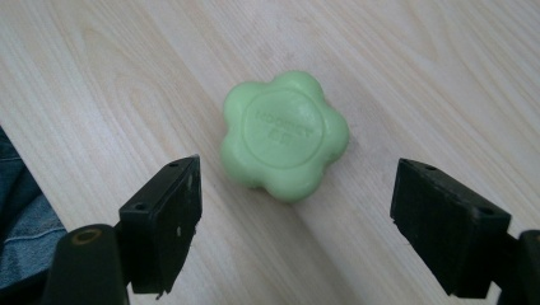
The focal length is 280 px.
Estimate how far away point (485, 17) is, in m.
0.182
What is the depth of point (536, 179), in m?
0.166
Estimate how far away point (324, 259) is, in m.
0.155
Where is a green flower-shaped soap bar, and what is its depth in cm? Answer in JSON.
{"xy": [287, 136], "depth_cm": 12.8}
